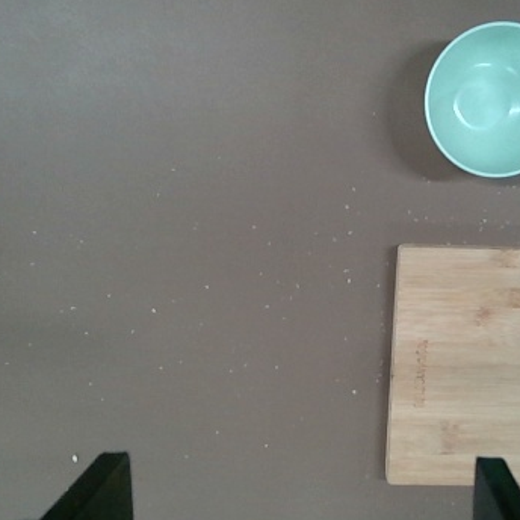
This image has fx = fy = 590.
Prompt: If I want the jaws centered on the pale green bowl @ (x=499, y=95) vertically in the wrist view, how far up or down do I go? No need to be exact. Tell me briefly.
Response: A correction of 16cm up.

Prompt: side-to-side offset of the pale green bowl from fingertips
No need to be exact. Tell me briefly.
Response: Roughly 14cm right for the pale green bowl.

Prompt: Tell me how much farther the gripper must advance to line up with the pale green bowl. No need to be exact. Tell me briefly.
Response: Roughly 35cm ahead of the tips.

